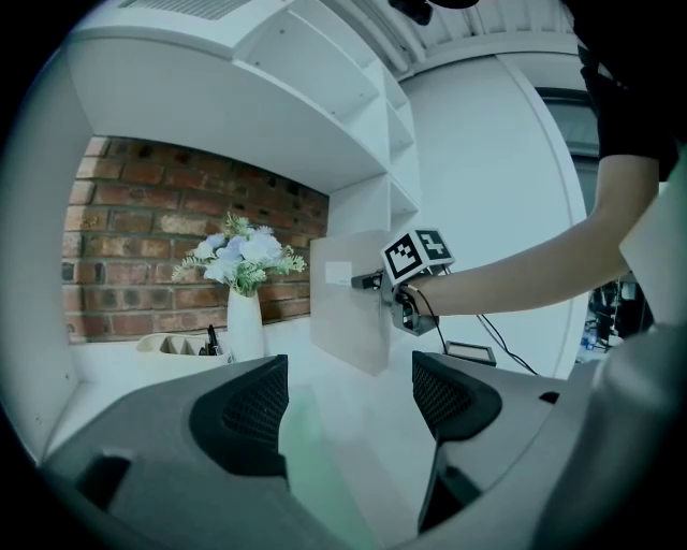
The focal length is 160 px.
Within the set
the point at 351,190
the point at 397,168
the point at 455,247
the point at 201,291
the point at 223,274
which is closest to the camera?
the point at 223,274

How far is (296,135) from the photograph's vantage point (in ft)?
0.850

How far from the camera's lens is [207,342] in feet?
0.831

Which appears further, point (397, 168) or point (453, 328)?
point (397, 168)

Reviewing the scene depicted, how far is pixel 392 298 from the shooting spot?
9.82 inches

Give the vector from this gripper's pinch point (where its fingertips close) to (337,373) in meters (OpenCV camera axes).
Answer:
(-0.032, 0.173, 0.228)

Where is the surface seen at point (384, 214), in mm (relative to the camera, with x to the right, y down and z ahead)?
(93, -153, 393)

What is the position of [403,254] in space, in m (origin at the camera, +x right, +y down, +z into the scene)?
(0.080, -0.030, 0.228)

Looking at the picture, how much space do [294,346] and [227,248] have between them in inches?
13.18

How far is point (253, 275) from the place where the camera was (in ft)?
0.801

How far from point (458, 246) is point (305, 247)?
55.6 centimetres

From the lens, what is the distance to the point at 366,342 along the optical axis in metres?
0.336

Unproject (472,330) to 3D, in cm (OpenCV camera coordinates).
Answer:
(44.6, 19.9, 48.1)

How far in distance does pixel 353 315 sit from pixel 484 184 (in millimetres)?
660

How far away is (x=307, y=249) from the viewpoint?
569 millimetres

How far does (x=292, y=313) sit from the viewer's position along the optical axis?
53.1cm

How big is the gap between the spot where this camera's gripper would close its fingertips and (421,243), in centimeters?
16.7

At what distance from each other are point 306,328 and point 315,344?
5.6 centimetres

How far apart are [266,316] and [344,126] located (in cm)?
52.6

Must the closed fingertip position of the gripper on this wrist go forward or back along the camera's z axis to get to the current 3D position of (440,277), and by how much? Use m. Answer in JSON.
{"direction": "forward", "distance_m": 0.095}

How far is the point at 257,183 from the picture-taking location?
41.1 cm

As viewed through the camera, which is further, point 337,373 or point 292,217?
point 292,217

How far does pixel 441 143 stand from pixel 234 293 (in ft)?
2.970

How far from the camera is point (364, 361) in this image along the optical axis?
1.121 feet

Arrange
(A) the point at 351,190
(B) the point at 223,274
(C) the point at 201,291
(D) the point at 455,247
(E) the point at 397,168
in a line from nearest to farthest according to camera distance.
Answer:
(B) the point at 223,274, (C) the point at 201,291, (A) the point at 351,190, (D) the point at 455,247, (E) the point at 397,168

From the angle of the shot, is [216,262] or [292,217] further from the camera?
[292,217]

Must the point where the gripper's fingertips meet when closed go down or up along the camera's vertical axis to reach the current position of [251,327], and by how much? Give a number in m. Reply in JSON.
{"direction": "down", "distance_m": 0.052}
